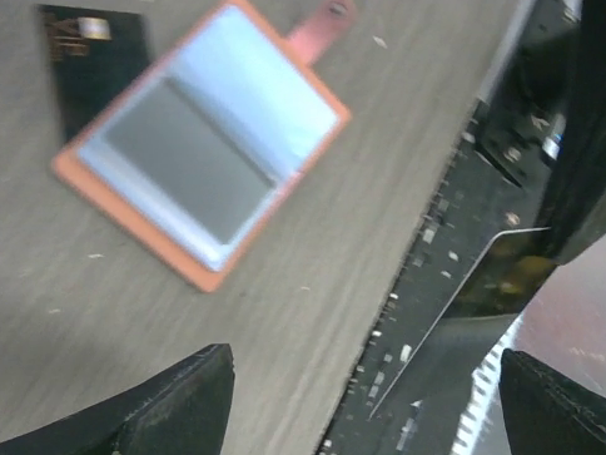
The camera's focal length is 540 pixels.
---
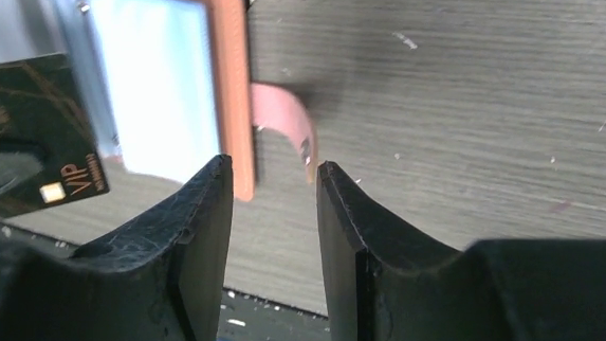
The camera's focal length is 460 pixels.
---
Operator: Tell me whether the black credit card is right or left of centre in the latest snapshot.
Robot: left
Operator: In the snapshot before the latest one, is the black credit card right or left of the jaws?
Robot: left
